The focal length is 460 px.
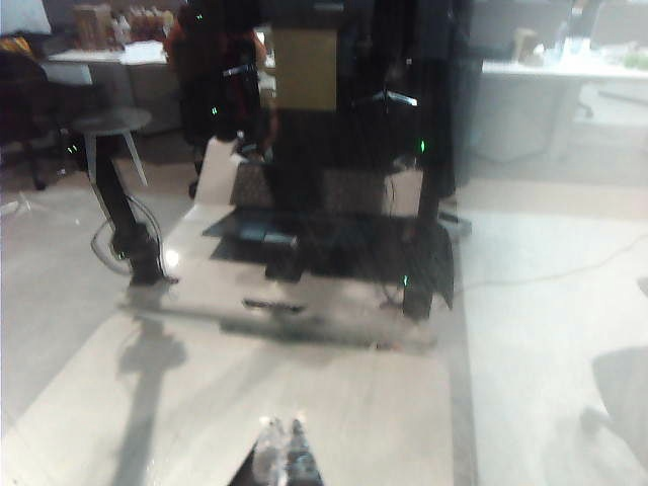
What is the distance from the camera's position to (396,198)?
50.99 inches

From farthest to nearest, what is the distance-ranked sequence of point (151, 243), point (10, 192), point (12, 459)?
point (10, 192), point (151, 243), point (12, 459)

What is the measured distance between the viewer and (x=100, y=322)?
992 mm

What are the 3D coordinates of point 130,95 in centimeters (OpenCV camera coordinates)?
(-153.1, -111.8, 354.7)

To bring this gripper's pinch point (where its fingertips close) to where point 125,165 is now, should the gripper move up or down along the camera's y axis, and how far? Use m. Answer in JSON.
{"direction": "up", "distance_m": 0.642}

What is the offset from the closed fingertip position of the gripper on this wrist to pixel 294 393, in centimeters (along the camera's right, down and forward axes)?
(-5.6, 23.7, 73.7)

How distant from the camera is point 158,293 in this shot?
1035mm

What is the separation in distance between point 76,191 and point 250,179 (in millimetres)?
2347

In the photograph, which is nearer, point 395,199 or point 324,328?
point 324,328

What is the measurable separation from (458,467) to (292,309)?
439 mm

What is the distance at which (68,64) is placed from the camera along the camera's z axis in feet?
11.056

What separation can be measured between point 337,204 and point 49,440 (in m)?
0.846

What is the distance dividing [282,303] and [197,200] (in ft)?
1.762

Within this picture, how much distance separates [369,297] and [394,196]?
38.7 centimetres

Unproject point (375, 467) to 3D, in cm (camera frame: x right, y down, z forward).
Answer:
(7.0, 34.9, 71.6)

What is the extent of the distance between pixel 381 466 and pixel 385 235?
58.2 cm

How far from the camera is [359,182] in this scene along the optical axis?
1.305 m

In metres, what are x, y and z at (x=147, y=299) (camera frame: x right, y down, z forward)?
(-0.401, 0.127, 1.015)

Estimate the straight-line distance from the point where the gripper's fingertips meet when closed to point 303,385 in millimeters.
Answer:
788

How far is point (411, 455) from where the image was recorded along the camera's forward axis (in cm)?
73.3

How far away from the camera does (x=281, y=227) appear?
3.977 ft

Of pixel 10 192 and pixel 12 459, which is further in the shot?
pixel 10 192

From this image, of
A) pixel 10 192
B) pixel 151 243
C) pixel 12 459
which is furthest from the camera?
pixel 10 192

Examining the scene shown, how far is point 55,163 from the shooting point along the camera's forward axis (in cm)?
347.9

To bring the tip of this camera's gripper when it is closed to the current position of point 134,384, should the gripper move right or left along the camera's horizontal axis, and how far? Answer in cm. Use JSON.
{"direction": "left", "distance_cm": 35.0}

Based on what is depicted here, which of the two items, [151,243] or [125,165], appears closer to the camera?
[151,243]

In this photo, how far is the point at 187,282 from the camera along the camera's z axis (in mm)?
1060
